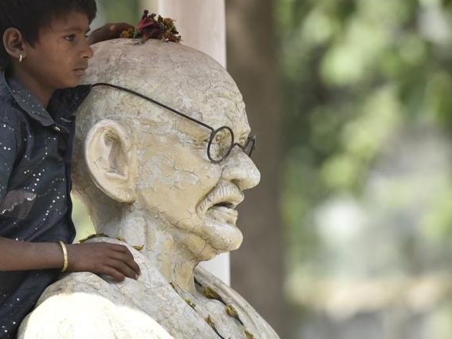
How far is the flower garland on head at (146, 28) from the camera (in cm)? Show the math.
Opposite edges: (120, 35), (181, 36)
Real size ≈ 20.0 cm
Size in pixels = √((181 − 120)² + (36 − 35)²) = 61 px
Focal length ≈ 2420 px
Distance = focal length × real size / size in pixels = 2420 × 20.0 / 61 = 793.4 cm
